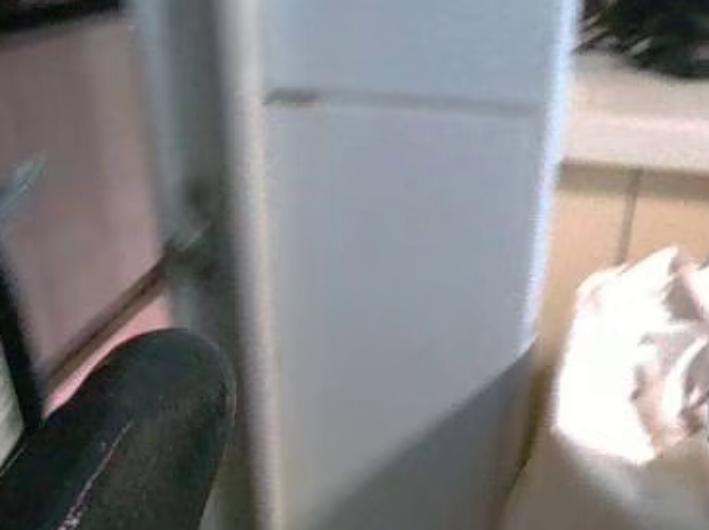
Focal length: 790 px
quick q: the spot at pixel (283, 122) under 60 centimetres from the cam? yes
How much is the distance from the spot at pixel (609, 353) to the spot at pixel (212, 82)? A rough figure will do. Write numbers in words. twenty-three centimetres
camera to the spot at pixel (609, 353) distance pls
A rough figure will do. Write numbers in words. forty centimetres
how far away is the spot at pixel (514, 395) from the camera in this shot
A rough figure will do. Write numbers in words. forty-four centimetres
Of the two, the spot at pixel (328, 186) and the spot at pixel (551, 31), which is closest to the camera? the spot at pixel (551, 31)
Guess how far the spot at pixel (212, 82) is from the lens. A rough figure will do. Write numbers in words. thirty-seven centimetres
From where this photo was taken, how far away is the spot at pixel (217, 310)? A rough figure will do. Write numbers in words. forty-four centimetres
